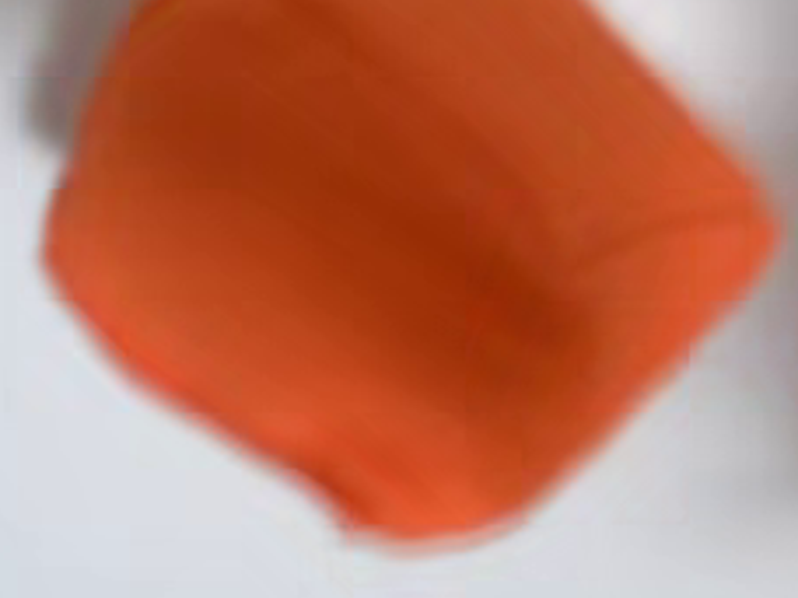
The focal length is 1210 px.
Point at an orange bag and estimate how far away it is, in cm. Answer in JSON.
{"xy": [393, 218], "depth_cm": 12.2}
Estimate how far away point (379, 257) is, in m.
0.123
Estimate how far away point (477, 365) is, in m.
0.122
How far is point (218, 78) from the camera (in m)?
0.133
